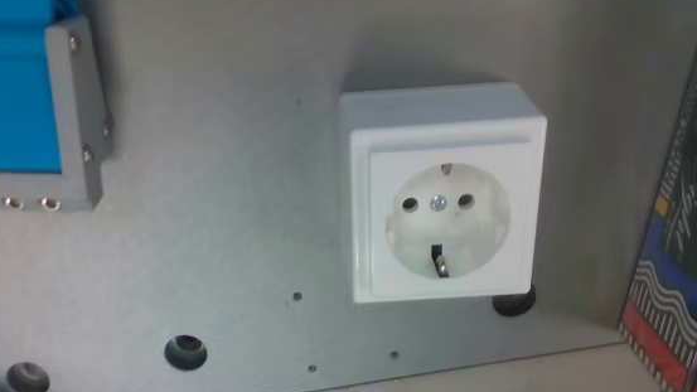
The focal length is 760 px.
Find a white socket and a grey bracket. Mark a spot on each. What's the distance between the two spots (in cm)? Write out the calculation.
White socket: at (443, 161), depth ≈ 23.8 cm
Grey bracket: at (73, 189), depth ≈ 25.4 cm
Offset in the image plane ≈ 12.0 cm
Depth offset = 25.4 - 23.8 = 1.6 cm
Total distance = √(offset in the image plane² + depth offset²) = √(12.0² + 1.6²) = 12.1 cm
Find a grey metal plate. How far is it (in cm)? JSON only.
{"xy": [216, 221], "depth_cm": 30.2}
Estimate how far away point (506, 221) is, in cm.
24.9
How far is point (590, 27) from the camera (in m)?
0.269
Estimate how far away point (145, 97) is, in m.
0.279
